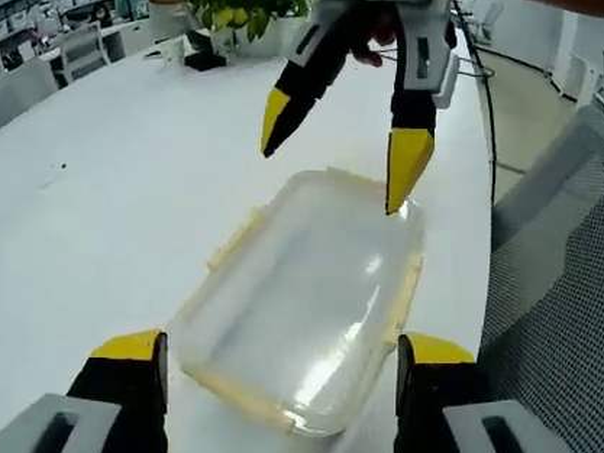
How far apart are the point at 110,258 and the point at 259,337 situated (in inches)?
6.73

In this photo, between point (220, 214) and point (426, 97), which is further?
point (220, 214)

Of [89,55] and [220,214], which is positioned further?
[89,55]

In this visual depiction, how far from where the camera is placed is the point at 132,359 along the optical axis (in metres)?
0.075

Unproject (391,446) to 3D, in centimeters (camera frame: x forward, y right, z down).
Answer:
(15.7, 6.0, 14.6)

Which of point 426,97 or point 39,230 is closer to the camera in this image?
point 426,97

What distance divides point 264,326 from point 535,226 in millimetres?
283

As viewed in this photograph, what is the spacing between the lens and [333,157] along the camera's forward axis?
377mm

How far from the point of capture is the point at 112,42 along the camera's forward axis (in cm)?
229.0

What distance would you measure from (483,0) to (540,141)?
2662mm

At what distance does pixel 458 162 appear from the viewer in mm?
370

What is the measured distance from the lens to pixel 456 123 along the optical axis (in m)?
0.450

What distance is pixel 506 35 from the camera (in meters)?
3.468

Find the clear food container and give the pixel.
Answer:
(303, 295)

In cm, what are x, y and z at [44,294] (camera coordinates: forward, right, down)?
(22.2, -25.6, 7.8)

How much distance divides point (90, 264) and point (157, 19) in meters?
1.611

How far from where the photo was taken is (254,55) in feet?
2.293

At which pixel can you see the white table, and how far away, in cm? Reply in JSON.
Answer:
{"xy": [86, 197], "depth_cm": 32.5}

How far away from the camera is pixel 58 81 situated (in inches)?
79.39
